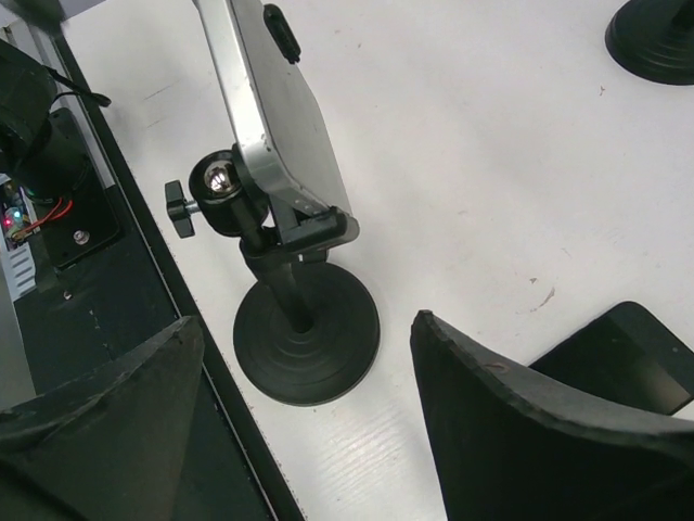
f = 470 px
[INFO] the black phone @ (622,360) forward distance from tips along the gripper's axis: 6 cm
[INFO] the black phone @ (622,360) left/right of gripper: Right
